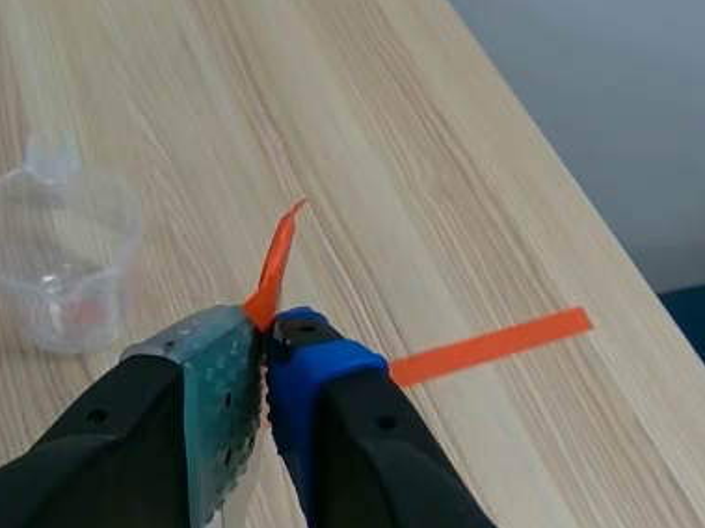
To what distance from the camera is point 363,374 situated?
10.3 cm

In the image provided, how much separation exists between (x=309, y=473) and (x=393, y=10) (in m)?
0.640

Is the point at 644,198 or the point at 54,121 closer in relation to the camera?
the point at 54,121

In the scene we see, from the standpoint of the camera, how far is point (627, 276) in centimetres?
55.3

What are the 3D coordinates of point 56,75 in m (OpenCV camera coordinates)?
(-0.233, -0.148, 0.575)

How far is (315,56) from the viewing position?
0.634 metres

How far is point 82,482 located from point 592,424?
0.449m

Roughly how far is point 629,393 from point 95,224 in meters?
0.368

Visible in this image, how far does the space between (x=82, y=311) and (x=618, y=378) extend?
1.152 ft

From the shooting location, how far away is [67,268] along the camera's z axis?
46.9 centimetres

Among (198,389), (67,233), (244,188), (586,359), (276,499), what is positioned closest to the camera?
(198,389)

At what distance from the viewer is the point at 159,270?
19.24 inches

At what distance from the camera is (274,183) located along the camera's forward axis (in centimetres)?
54.7

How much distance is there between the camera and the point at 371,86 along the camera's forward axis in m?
0.624

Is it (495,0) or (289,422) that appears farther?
(495,0)

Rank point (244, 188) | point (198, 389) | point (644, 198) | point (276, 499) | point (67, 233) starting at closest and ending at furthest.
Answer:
point (198, 389) → point (276, 499) → point (67, 233) → point (244, 188) → point (644, 198)

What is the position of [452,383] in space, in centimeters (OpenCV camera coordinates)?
(6.5, 7.9, 47.5)

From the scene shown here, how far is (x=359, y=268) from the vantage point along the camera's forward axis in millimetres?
515

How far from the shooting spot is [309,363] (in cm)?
10.5

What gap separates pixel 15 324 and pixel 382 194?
0.896ft

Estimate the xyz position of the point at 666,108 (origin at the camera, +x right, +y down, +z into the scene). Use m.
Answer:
(0.437, -0.215, 1.040)

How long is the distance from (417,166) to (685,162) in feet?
2.267

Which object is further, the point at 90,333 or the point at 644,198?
the point at 644,198
